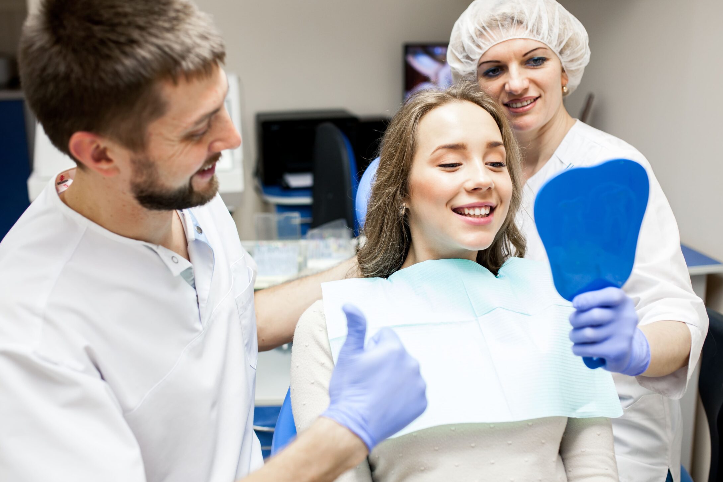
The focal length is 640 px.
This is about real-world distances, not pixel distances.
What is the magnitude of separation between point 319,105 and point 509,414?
2.97 metres

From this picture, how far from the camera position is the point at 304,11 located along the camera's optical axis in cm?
359

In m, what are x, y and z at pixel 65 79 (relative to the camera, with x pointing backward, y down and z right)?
(-0.83, -0.21, -0.39)

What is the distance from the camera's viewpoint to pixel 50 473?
82 cm

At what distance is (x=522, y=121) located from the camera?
5.02 ft

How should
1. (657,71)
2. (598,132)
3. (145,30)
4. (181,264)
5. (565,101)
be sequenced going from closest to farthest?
(145,30) → (181,264) → (598,132) → (657,71) → (565,101)

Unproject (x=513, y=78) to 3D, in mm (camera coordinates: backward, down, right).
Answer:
(-1536, -390, 365)

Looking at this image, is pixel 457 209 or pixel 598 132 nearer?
pixel 457 209

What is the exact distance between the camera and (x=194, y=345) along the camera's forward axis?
1.07 metres

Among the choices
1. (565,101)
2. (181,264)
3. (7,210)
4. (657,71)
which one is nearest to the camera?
(181,264)

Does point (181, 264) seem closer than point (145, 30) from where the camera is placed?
No

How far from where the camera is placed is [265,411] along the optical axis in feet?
6.88

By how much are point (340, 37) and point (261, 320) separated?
2.63 metres

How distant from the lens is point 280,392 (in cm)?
175

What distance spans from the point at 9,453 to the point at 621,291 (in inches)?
34.1

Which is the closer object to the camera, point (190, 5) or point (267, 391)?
point (190, 5)

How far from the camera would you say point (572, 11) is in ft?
10.2

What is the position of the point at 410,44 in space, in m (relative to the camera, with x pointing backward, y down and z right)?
(-3.62, -1.12, 0.28)

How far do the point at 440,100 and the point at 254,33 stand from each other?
2.54 m

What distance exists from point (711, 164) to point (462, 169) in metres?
1.35

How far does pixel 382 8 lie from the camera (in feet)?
12.0

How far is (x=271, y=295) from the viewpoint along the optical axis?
147 centimetres

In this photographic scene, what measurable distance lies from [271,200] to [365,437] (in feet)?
8.45
